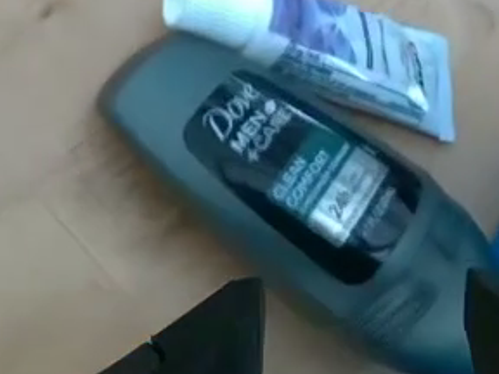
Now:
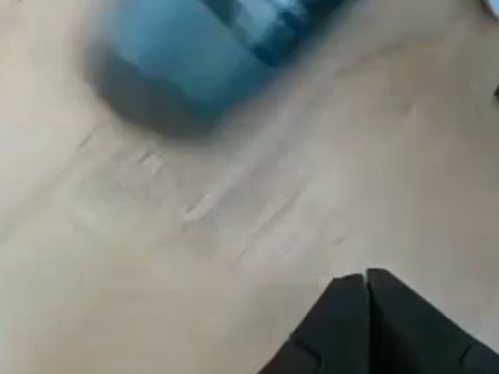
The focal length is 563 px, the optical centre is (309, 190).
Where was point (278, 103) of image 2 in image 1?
hidden
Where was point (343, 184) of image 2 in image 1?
hidden
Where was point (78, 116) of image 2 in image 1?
[73, 127]
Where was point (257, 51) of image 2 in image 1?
moved
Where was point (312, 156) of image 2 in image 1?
hidden
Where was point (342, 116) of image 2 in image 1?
hidden
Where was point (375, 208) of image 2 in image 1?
hidden
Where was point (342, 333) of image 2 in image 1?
on the gripper
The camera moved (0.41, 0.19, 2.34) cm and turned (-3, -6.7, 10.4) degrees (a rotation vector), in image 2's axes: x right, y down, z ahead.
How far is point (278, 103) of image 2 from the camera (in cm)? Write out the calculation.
Match in image 1: hidden, so can't triangulate
Depth by eye ≈ 12.7 cm
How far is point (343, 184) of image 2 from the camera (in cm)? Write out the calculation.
Match in image 1: hidden, so can't triangulate
Depth by eye ≈ 13.0 cm
